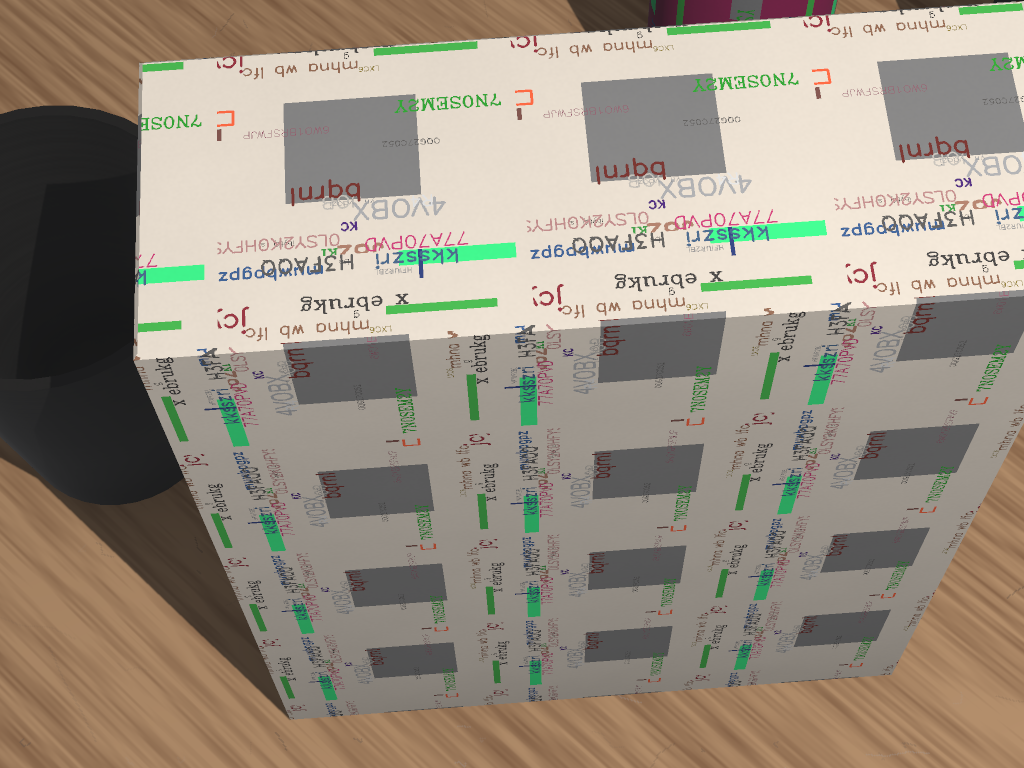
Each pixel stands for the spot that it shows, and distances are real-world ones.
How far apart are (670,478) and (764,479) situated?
20mm

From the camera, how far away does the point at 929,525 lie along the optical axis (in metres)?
0.41

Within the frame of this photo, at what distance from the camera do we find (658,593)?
0.43 meters

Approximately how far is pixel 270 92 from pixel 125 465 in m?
0.19

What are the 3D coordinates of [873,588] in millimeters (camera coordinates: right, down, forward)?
(84, 48, 442)

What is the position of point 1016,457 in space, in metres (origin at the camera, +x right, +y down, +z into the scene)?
(0.142, 0.021, 0.533)

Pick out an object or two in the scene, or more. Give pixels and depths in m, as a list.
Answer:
- box (588, 346): 0.322 m

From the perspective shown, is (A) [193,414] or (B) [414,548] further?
(B) [414,548]

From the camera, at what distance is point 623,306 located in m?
0.32

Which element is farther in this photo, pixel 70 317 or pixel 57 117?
pixel 70 317

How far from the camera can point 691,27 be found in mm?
341

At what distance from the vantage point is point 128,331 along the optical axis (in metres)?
0.55

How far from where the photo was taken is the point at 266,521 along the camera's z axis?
14.97 inches

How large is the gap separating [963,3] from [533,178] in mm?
320

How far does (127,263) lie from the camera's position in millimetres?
523

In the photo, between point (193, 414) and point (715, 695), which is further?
point (715, 695)

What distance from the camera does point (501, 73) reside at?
1.108ft

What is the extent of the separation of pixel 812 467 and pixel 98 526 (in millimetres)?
234
